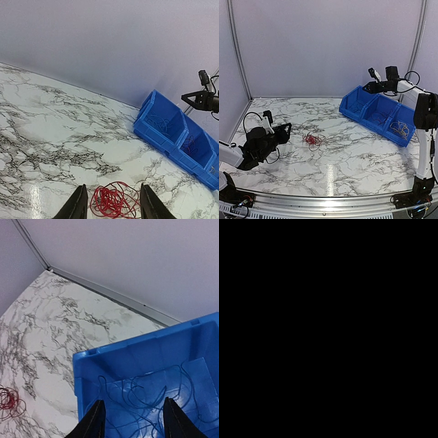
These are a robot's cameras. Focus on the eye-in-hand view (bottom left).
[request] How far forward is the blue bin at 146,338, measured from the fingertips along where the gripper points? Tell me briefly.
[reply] Roughly 0.101 m.
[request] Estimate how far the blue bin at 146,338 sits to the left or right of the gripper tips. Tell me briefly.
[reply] Best guess: 0.015 m right.
